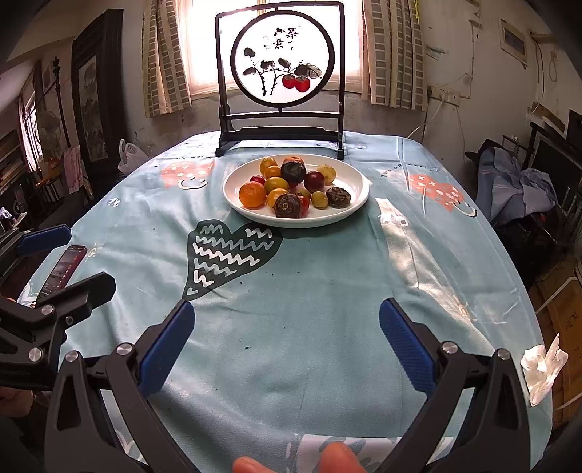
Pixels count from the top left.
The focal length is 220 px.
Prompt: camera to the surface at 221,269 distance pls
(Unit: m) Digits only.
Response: 0.277

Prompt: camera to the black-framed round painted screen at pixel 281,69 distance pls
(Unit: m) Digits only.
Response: 0.477

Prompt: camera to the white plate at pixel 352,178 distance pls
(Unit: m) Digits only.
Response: 0.412

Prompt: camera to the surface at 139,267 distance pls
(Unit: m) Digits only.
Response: 0.276

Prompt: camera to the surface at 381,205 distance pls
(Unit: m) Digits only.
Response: 0.346

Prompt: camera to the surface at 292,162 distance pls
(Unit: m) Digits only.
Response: 0.379

